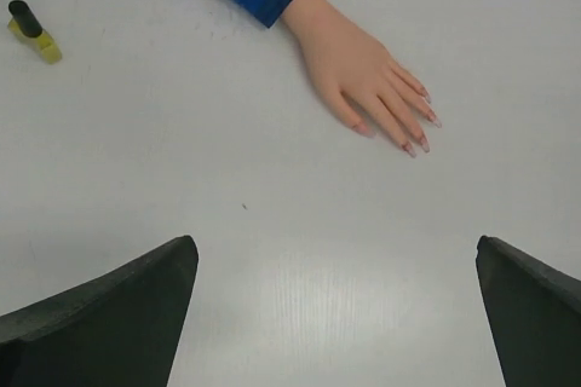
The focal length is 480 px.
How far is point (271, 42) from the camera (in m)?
0.50
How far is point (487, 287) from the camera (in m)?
0.14
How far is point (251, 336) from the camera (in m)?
0.44
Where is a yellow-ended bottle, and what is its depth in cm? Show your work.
Location: (24, 24)
Endpoints: (9, 4), (54, 63)
Apparent span = √((54 − 9)² + (63 − 4)²) = 74 px
Physical span ≈ 6.4 cm
Depth = focal length × physical span ÷ apparent span = 480 × 6.4 ÷ 74 = 41.5 cm
